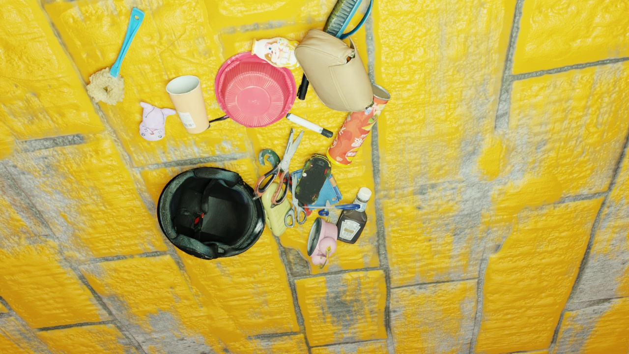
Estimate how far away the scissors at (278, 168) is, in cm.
116.2
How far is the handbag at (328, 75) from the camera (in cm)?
97.2
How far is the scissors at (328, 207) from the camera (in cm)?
125.6
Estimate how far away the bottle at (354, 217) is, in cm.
132.8
